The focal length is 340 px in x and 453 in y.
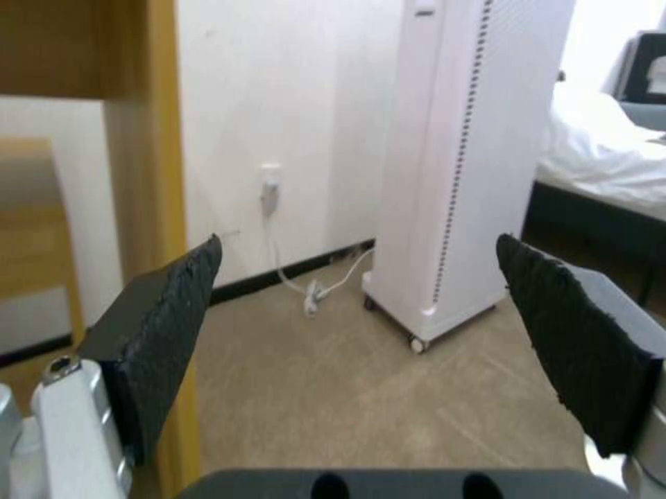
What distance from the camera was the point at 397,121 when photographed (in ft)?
3.687

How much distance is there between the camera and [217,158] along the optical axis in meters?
1.175

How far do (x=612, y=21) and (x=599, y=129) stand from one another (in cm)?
283.7

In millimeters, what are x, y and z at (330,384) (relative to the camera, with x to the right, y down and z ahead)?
(-10, 319, 1024)

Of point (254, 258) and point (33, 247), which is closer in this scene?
point (33, 247)

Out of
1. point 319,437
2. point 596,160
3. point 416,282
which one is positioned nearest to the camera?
point 319,437

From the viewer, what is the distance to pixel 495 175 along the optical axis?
44.27 inches

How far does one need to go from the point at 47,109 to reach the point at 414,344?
116.7 cm

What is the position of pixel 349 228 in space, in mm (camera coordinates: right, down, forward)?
(76, -65, 1673)

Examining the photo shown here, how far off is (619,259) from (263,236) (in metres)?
2.018

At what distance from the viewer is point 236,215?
1281mm

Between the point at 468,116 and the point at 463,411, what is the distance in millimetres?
649

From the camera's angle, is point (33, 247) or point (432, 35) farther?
point (432, 35)

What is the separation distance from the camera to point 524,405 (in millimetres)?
1047

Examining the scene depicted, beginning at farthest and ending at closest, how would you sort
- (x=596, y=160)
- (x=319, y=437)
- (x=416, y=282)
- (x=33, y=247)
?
(x=596, y=160) > (x=416, y=282) > (x=319, y=437) > (x=33, y=247)

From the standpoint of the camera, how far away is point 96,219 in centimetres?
96.4

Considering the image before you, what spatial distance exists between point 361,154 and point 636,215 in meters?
1.398

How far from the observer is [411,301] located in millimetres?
1158

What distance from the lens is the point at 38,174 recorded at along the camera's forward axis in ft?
1.770

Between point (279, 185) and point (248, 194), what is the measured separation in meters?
0.136

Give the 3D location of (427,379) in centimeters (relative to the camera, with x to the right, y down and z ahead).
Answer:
(30.5, 32.6, 108.7)

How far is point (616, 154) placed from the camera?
1.673 m

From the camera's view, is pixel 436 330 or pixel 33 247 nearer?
pixel 33 247
